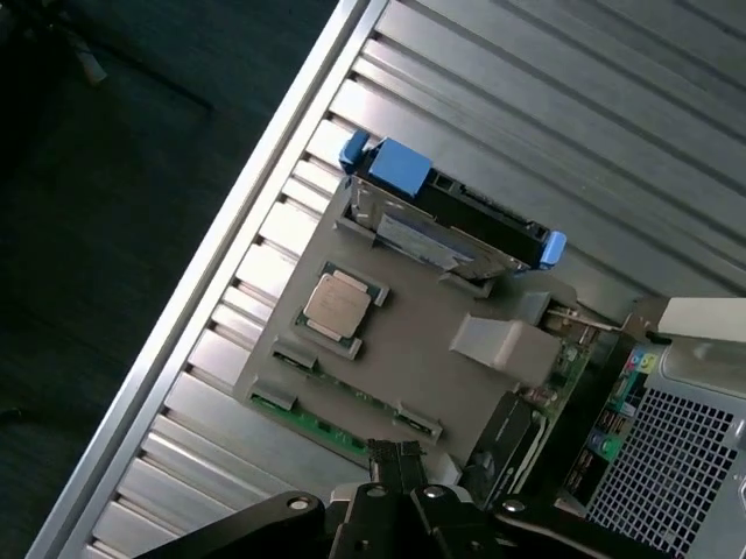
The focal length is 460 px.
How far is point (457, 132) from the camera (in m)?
0.388
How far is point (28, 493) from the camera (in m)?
1.172
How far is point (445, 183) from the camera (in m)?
0.231
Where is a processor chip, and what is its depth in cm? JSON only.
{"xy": [335, 309], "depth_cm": 35.7}
